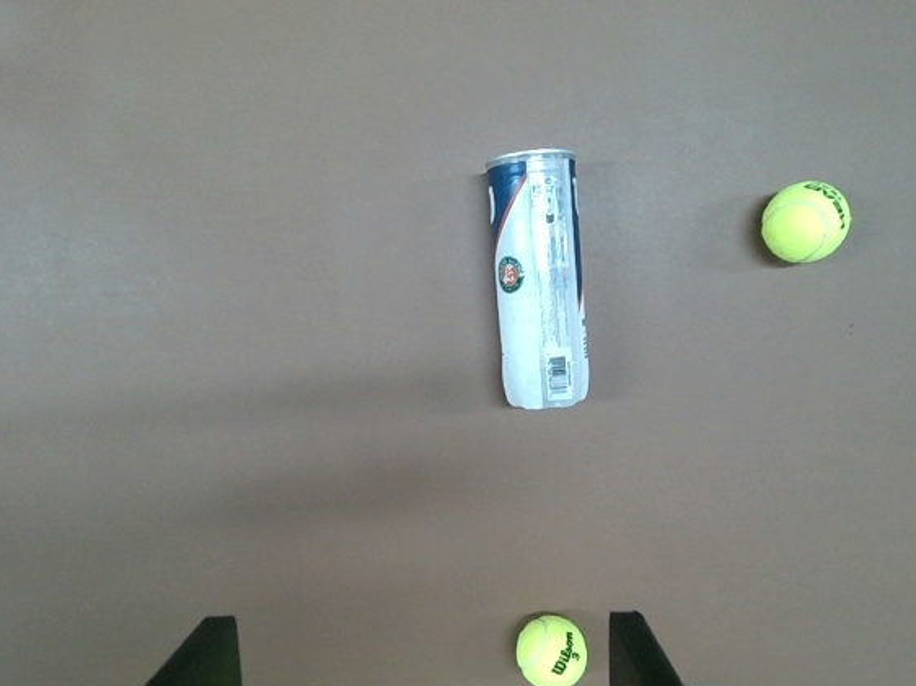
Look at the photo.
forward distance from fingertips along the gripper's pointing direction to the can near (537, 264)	36.0 cm
